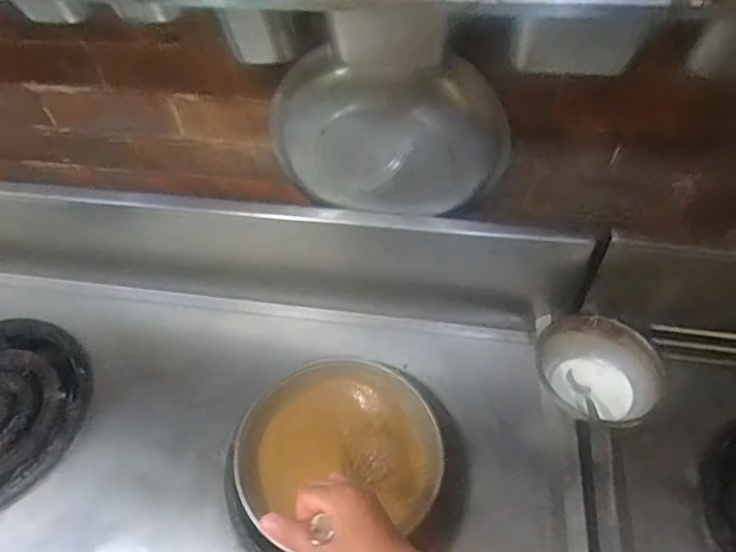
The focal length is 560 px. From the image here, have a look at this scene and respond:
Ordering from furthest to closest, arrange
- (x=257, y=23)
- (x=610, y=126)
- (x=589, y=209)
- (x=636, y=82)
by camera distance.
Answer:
(x=589, y=209)
(x=610, y=126)
(x=636, y=82)
(x=257, y=23)

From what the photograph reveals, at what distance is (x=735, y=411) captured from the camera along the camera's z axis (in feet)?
2.611

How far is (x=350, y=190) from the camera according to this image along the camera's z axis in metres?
0.807

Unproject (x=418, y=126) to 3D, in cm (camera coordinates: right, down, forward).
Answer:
(6.5, -19.4, 72.6)

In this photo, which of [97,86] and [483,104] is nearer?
[483,104]

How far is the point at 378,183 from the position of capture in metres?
0.794

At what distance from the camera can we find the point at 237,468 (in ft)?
2.398

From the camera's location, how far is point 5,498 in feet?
2.532

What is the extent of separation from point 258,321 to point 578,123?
613 mm

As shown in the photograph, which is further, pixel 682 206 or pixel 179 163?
pixel 179 163

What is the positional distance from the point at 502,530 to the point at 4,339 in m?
0.860

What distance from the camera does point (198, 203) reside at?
0.994m

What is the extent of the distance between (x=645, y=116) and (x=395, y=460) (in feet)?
1.792

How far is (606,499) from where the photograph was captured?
75.2cm

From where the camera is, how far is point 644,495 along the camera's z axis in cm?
76.3

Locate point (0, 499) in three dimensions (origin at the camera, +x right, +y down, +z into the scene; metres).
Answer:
(-0.521, 0.317, 0.772)

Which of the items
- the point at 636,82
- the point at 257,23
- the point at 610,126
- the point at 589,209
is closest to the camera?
the point at 257,23

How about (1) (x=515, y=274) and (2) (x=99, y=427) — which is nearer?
(2) (x=99, y=427)

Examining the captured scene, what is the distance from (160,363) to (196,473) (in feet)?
0.672

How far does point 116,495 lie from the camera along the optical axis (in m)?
0.773

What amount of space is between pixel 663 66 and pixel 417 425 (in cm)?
53.5

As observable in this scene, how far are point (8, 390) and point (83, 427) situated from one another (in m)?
0.168

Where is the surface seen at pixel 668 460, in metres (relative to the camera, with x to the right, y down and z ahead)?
(0.410, 0.252, 0.778)
